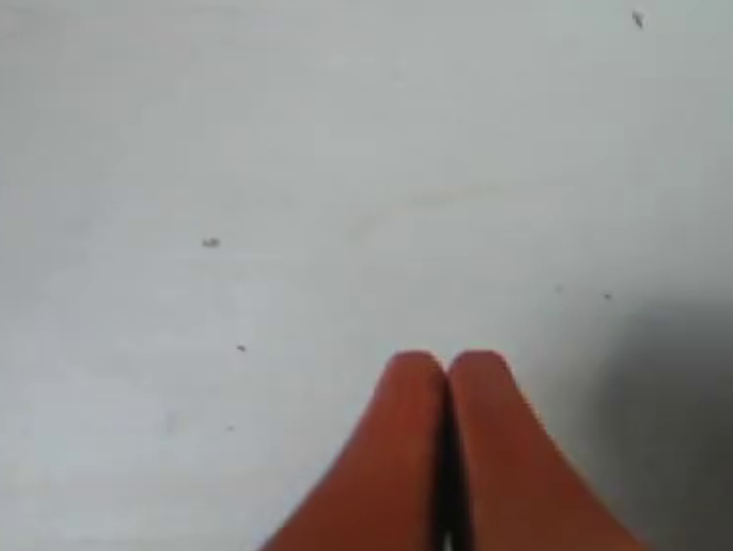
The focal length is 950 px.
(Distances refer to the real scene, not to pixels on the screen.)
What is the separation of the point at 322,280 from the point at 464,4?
0.193ft

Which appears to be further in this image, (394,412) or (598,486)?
(598,486)

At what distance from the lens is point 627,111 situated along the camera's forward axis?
6.59 inches

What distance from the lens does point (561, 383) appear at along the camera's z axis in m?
0.166

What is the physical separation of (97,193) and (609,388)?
0.337ft

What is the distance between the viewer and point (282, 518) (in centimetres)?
17.5

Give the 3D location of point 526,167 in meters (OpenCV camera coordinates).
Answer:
(0.029, -0.019, 0.170)

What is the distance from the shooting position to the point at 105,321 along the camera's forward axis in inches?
7.23

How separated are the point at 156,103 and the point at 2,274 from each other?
4.3 centimetres

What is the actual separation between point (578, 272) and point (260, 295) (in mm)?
58

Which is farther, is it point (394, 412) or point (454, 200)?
point (454, 200)

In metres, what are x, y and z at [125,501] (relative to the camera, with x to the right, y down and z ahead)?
(-0.042, 0.039, 0.177)

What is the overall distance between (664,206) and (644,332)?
0.073 feet

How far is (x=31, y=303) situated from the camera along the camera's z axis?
18.8cm

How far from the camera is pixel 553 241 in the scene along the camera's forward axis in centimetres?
16.7

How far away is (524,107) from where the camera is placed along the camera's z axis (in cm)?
17.2

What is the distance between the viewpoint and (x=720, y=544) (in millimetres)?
161

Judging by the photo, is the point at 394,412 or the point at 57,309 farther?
the point at 57,309

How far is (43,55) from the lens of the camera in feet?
0.637

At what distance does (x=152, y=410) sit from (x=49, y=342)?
0.024 metres

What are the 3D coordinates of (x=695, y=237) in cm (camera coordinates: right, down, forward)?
(5.7, -0.6, 16.2)
